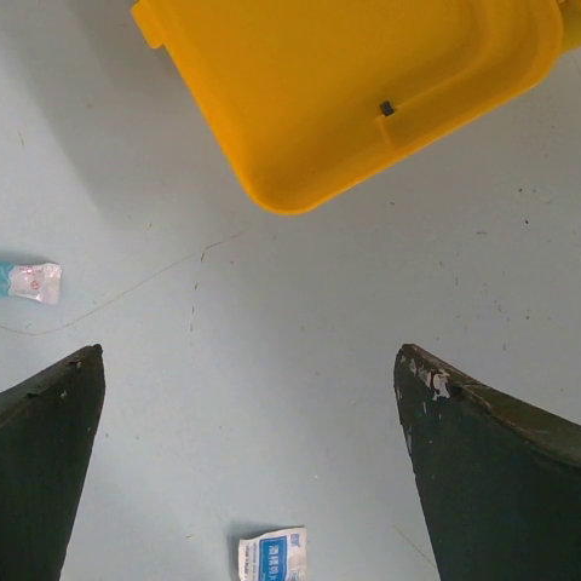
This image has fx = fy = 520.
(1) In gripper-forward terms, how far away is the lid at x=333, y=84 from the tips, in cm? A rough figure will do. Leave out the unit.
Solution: 16
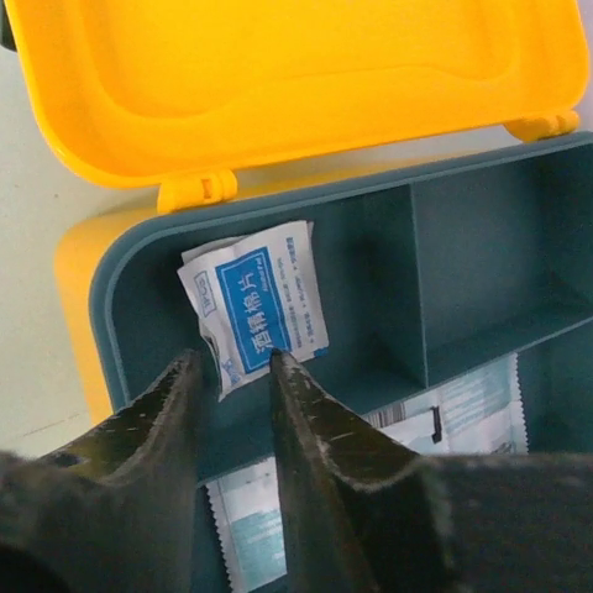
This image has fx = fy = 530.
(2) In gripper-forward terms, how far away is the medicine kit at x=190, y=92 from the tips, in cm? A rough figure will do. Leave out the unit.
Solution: 8
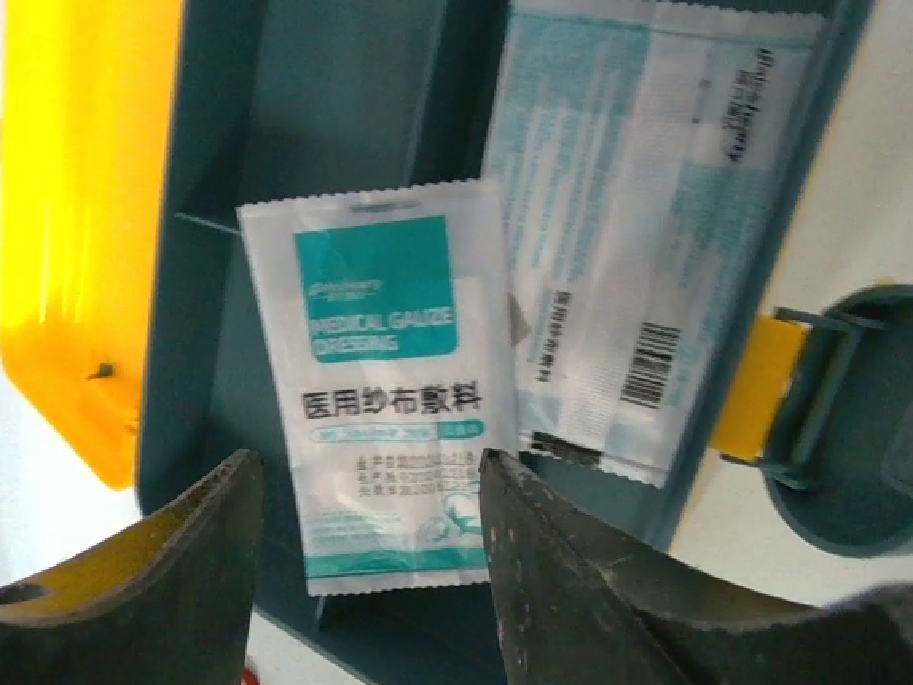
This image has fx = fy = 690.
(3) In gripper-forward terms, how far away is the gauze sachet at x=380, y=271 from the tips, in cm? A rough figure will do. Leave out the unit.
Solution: 4
